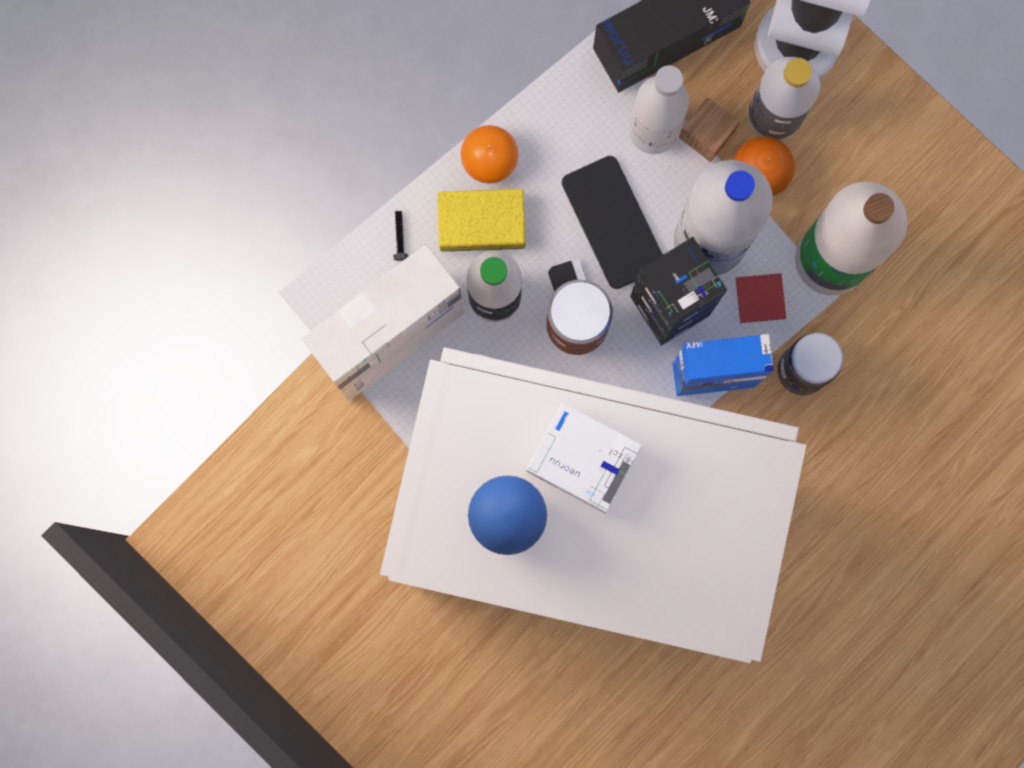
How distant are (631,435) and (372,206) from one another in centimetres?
142.8

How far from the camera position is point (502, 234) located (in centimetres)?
231.9

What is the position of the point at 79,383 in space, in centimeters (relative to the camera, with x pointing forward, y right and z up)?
(316.4, -69.7, 0.1)

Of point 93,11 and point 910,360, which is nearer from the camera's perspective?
point 910,360

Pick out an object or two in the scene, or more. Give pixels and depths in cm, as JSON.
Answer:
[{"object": "bottle", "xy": [783, 98], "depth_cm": 221.6}]

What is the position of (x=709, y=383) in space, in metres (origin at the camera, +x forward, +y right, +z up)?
(2.224, 0.224, 0.001)

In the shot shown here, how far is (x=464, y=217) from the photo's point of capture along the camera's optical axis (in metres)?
2.32

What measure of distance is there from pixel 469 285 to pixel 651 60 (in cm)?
35.3

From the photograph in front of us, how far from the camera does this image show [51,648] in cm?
311.6

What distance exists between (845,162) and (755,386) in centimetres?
29.6

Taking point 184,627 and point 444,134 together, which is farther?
point 444,134

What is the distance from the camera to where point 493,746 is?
2288mm

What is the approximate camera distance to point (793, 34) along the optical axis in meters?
2.23

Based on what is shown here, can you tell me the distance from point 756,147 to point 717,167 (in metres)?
0.21

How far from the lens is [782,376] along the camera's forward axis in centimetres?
230.3

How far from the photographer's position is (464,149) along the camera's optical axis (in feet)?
7.60

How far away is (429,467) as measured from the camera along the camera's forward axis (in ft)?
6.06

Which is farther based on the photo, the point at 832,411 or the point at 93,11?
the point at 93,11
